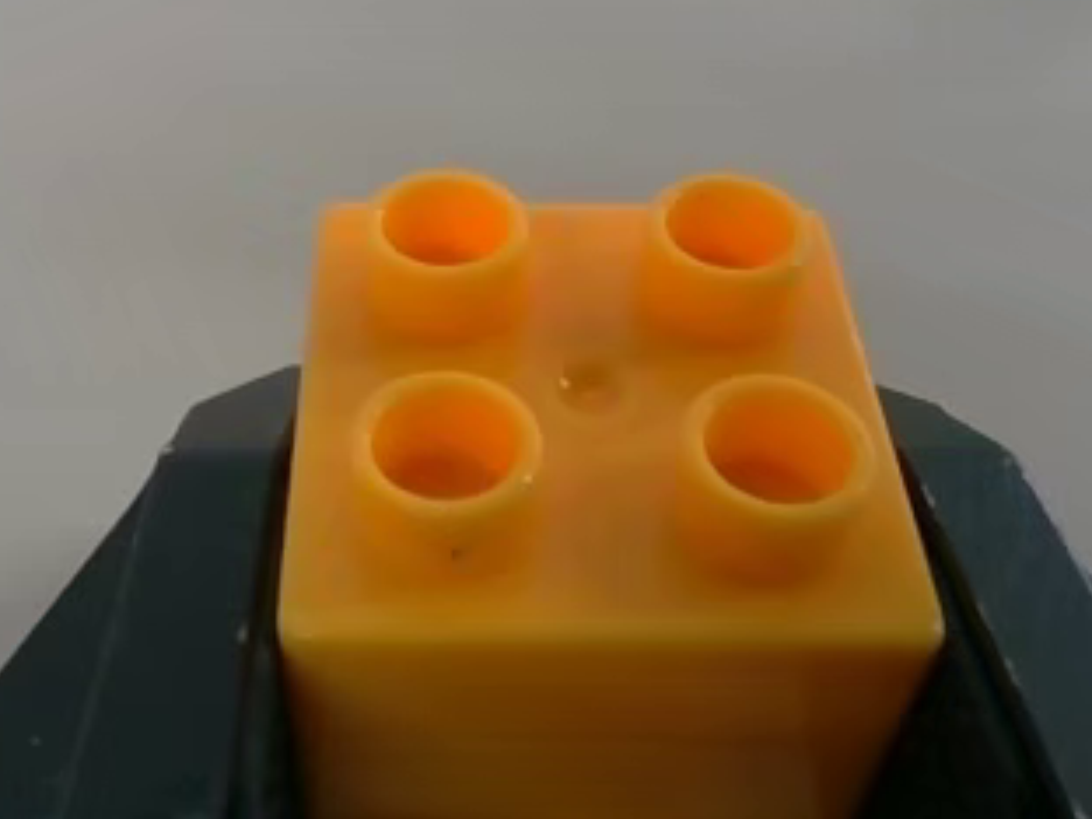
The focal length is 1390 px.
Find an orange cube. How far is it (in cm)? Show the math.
Position in the image: (610, 617)
Endpoints: (285, 560), (925, 568)
Apparent span = √((925 - 285)² + (568 - 560)²) = 640 px
Physical span ≈ 3.1 cm
Depth = focal length × physical span / apparent span = 1390 × 3.1 / 640 = 6.7 cm
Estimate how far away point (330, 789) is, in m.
0.072
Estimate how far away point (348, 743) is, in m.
0.070
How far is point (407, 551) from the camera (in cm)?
6.5
